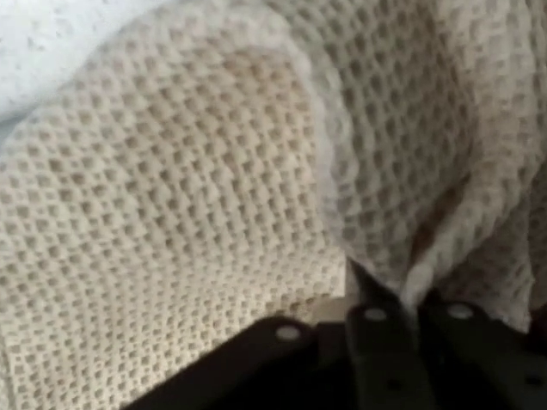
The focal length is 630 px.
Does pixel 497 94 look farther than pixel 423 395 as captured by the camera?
Yes

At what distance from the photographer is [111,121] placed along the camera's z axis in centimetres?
13.9

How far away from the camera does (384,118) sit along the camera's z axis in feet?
0.425

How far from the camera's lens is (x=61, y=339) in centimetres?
16.3

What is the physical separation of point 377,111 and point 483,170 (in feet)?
0.101

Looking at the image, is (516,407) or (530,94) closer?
(516,407)

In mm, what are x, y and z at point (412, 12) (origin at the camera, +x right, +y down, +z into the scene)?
(28, -39, 130)

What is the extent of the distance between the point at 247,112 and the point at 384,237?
0.041 m

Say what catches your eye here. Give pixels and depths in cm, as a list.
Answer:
- cloth (167, 166): 14.3 cm

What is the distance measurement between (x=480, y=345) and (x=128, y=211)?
0.082 meters

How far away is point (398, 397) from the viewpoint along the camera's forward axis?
92 mm

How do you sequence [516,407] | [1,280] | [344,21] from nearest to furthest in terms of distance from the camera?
[516,407] → [344,21] → [1,280]

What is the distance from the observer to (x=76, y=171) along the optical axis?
0.464 ft

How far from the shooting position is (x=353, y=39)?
0.126 metres

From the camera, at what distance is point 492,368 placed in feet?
0.331

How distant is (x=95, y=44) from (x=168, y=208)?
0.068 meters

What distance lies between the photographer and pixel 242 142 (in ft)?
0.470

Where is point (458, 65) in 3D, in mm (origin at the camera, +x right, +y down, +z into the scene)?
(40, -30, 135)
